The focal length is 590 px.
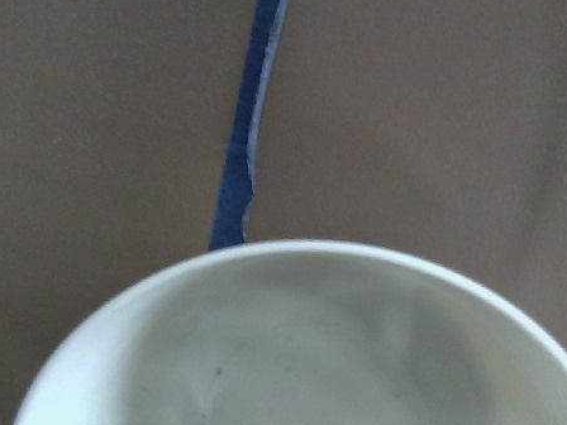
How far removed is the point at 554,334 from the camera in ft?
0.483

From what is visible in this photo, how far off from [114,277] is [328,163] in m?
0.070

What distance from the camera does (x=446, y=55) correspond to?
0.145 m

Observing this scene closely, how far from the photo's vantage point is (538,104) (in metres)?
0.142

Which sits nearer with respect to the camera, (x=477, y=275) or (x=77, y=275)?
(x=477, y=275)

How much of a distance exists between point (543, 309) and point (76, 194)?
0.129 meters

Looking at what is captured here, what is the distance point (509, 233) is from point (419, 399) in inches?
1.96

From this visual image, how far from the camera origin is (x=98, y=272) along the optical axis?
0.170 meters

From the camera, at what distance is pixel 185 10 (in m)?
0.156

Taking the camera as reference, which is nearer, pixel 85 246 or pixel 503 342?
pixel 503 342

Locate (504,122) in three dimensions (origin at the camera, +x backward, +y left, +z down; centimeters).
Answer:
(-14.4, -5.4, -2.2)

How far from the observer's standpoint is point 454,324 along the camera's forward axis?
0.149 m

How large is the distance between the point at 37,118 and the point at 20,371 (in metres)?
0.076

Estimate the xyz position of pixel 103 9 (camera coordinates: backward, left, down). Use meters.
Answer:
(-0.160, 0.049, -0.055)

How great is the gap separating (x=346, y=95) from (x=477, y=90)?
3.2 cm

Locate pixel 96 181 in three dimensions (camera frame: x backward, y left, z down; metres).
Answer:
(-0.167, 0.053, -0.009)

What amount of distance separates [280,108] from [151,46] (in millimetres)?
39

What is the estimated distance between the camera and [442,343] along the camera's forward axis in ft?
0.496

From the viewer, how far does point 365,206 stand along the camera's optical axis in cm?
15.3

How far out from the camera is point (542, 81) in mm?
141
